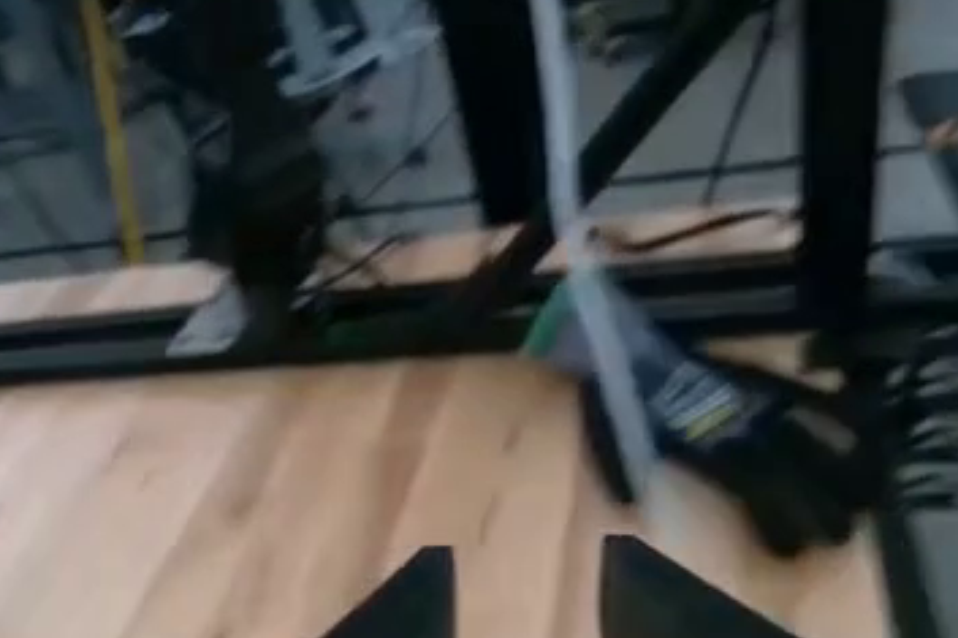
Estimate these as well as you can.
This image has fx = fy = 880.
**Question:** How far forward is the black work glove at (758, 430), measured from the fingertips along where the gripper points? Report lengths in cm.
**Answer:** The black work glove at (758, 430): 31.9 centimeters.

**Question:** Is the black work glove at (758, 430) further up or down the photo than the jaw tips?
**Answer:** In the photo, the black work glove at (758, 430) appears further up.

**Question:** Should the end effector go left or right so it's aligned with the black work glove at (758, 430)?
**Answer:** It's right for the black work glove at (758, 430).

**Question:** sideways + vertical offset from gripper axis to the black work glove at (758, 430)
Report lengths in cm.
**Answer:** Move 14.1 centimeters to the right and 9.3 centimeters down.

